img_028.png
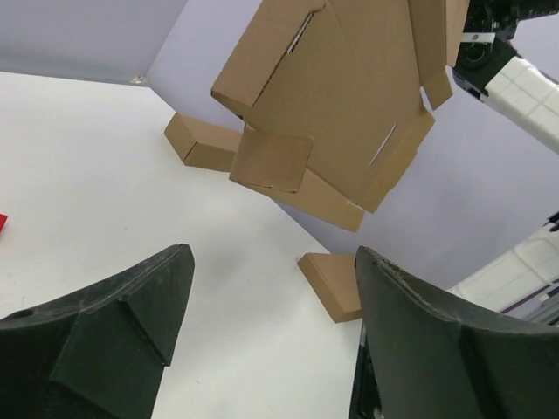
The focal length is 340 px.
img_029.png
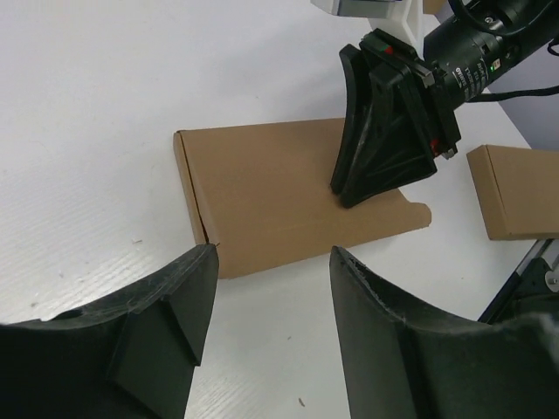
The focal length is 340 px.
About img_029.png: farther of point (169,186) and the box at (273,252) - point (169,186)
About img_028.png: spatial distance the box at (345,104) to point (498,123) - 54.0 centimeters
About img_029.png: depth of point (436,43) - 23.3 centimeters
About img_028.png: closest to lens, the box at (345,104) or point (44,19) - the box at (345,104)
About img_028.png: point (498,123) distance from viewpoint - 66.8 centimeters
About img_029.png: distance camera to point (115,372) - 6.4 centimeters
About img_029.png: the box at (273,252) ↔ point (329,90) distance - 27.2 centimeters
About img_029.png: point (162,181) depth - 33.5 centimeters
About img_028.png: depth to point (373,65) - 27.7 centimeters
